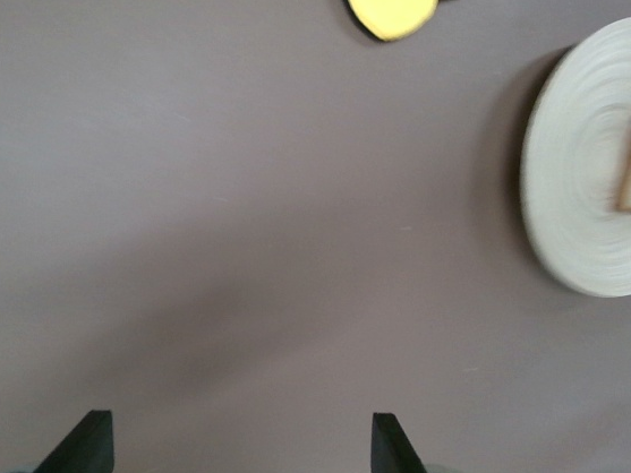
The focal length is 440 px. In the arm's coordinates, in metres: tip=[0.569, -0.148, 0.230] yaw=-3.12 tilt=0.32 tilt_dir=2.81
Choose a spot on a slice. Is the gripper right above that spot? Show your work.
Slice: pixel (393, 8)
Where the gripper would land: (179, 276)
Gap right in the image ≈ 0.203 m
Gap up in the image ≈ 0.233 m
Image right, in the arm's axes = (cos(yaw), sin(yaw)) = (cos(-3.12), sin(-3.12)) = (-1.000, -0.022)
Image up, in the arm's axes = (-sin(yaw), cos(yaw)) = (0.022, -1.000)
Move = gap right × image right + gap up × image up = 0.203 × (-1.000, -0.022) + 0.233 × (0.022, -1.000) = (-0.198, -0.237) m
New position = tip + move = (0.569, -0.148) + (-0.198, -0.237) = (0.371, -0.385) m
Length of the move = √((-0.198)² + (-0.237)²) = 0.309 m
Lined up (within 0.02 m)? 0.309 ≥ 0.02, so no
